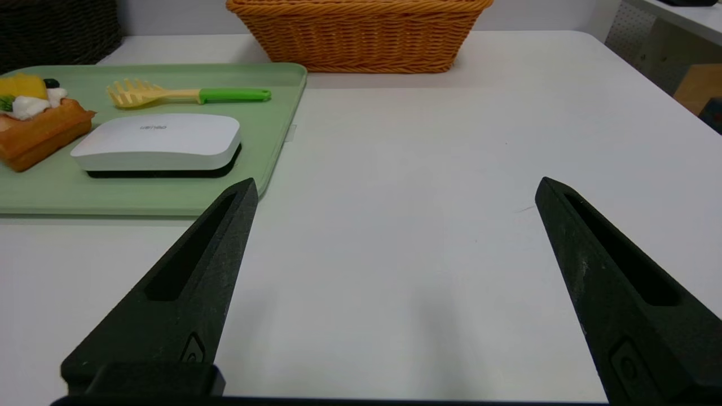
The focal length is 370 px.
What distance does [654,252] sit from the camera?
9.19 inches

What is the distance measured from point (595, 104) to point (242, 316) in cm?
39.4

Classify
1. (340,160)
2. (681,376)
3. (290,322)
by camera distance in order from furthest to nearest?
(340,160) > (290,322) > (681,376)

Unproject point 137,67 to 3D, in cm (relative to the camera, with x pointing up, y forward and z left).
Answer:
(17.3, 45.5, 28.3)

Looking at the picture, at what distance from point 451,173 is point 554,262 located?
0.105 meters

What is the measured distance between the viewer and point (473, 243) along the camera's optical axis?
243mm

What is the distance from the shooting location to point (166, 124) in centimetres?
30.6

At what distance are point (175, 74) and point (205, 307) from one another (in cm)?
46.1

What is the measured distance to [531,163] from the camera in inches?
12.03

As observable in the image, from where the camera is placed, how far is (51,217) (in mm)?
273

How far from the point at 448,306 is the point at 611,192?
0.561 ft

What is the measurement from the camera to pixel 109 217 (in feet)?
0.890

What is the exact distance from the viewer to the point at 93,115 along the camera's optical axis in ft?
1.162

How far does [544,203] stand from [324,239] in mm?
162

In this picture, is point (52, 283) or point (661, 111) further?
point (661, 111)

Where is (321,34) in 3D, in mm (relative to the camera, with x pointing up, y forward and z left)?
(191, 408, 47)

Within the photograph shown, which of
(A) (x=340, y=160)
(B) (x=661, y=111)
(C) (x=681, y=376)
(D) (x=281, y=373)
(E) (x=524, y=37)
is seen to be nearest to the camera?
(C) (x=681, y=376)

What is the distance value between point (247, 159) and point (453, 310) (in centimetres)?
21.2

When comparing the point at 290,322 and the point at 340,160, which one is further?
the point at 340,160

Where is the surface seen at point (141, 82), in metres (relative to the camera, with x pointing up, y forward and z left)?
(0.136, 0.400, 0.245)

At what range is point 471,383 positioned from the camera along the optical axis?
177mm

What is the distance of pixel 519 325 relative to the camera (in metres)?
0.199

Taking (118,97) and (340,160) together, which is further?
(118,97)
